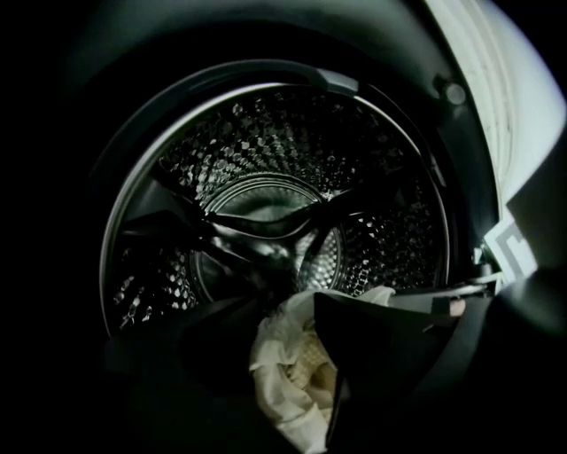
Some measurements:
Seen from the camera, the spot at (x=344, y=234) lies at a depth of 465 mm.
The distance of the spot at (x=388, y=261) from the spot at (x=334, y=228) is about 214 mm.
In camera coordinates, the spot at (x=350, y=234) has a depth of 443 mm.
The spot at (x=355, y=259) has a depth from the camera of 420 mm.
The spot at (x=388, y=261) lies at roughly 305 mm from the camera.
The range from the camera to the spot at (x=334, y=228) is 470 mm.
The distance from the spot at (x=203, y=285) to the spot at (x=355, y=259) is 485 mm.
